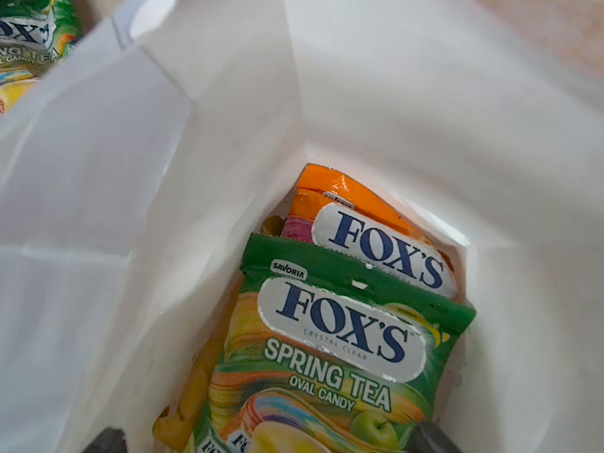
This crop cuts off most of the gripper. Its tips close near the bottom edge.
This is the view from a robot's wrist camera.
Between the green-and-yellow packet at (325, 371) and the orange packet at (337, 192), the closer to the fingers is the green-and-yellow packet.
